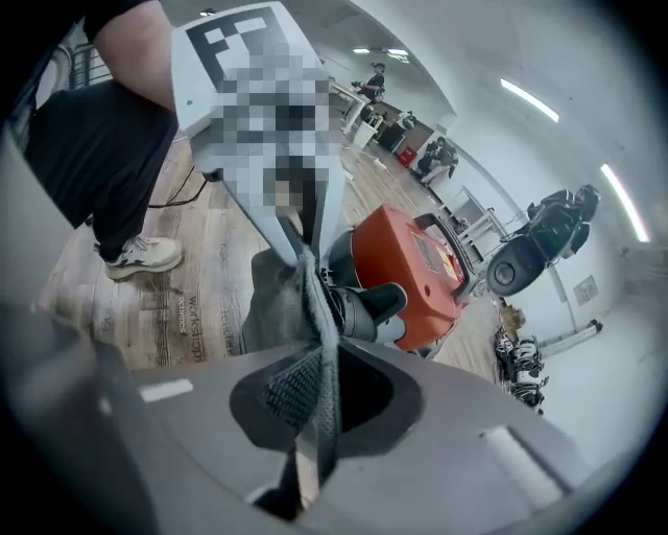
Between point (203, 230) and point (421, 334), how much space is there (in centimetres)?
67.2

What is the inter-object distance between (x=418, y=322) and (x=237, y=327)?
444mm

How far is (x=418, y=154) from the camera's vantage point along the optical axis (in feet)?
11.818

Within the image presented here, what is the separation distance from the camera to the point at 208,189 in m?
0.543

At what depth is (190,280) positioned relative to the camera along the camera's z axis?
37.2cm

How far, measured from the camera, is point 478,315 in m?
1.362

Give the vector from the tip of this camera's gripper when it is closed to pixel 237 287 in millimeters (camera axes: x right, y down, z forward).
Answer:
(-290, 24, 332)

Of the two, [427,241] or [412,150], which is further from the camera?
[412,150]

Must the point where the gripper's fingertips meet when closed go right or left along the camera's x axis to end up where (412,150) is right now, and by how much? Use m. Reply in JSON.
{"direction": "right", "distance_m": 2.216}

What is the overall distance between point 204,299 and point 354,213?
0.895 meters

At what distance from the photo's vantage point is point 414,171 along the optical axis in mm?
3774

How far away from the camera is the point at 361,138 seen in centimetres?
230.9

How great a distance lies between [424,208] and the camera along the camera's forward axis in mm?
2178

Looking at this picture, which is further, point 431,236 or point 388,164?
point 388,164

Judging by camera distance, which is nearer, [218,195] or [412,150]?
[218,195]

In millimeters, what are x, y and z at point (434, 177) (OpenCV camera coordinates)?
(2651, -2264, 3473)

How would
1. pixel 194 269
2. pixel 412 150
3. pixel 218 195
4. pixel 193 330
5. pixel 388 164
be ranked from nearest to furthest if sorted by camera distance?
pixel 193 330 → pixel 194 269 → pixel 218 195 → pixel 388 164 → pixel 412 150

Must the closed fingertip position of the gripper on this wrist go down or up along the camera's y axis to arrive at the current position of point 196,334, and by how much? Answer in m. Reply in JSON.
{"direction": "down", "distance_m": 0.138}

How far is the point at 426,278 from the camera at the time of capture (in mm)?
176

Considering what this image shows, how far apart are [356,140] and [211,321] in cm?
312.8

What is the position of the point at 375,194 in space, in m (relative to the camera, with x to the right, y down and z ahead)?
(0.373, -0.620, 1.356)

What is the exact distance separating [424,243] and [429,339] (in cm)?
13.9

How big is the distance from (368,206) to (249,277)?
0.985 m

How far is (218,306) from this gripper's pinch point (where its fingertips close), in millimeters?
433

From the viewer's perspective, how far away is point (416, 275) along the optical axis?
0.166 meters

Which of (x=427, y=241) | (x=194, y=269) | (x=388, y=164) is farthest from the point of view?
(x=388, y=164)

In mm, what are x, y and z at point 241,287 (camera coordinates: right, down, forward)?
(-286, 78, 445)
